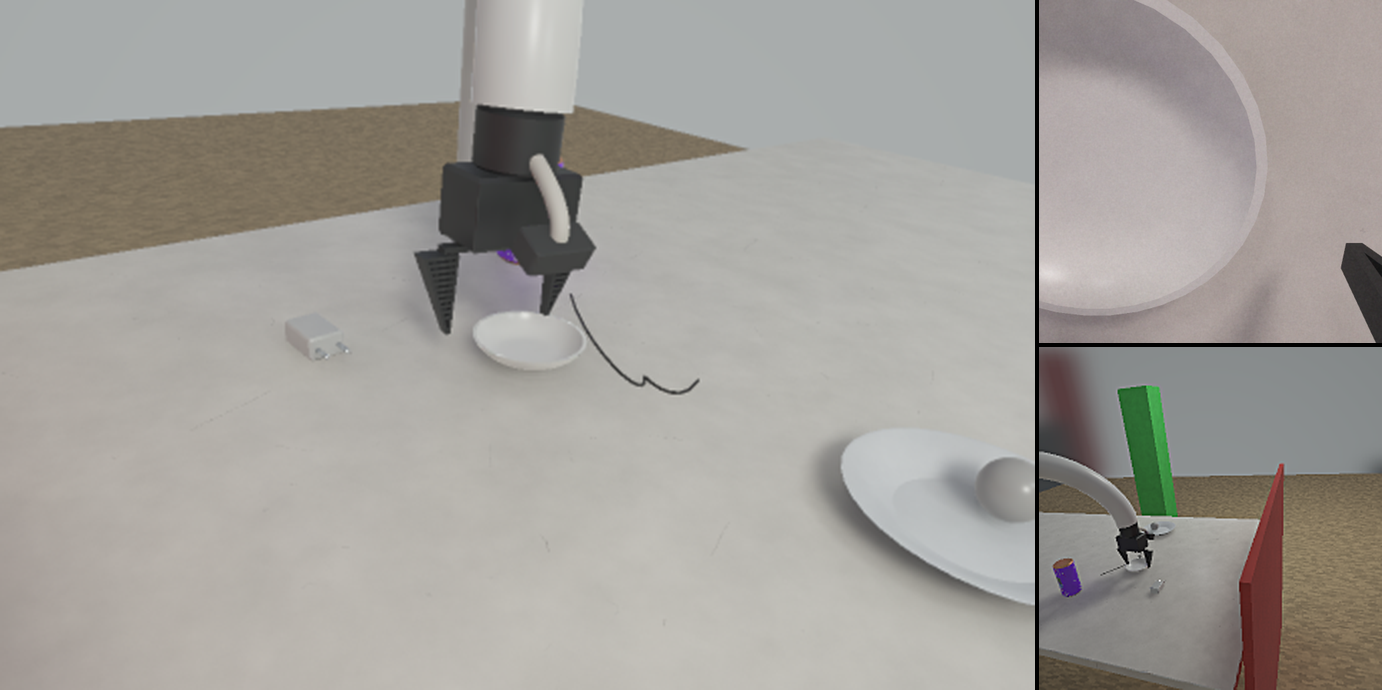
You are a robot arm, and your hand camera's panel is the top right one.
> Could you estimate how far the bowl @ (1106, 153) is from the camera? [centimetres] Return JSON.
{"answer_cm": 11.2}
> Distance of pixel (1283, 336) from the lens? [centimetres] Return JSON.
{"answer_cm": 15.9}
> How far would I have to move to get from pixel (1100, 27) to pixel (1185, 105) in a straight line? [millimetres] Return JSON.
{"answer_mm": 30}
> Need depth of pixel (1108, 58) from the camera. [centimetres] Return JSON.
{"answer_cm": 9.9}
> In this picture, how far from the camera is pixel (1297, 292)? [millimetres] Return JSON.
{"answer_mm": 148}
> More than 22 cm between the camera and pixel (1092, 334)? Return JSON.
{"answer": false}
